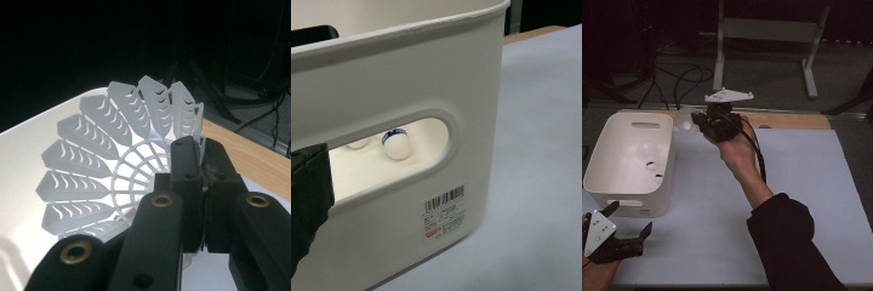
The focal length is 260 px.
measured depth of the spot at column 31, row 119:
32 cm
distance from camera to the spot at column 20, row 218:
37 cm
further back: the spot at column 268, row 95 or the spot at column 35, row 127:
The spot at column 268, row 95
distance from the spot at column 269, row 83 to the spot at column 20, row 218:
144 cm
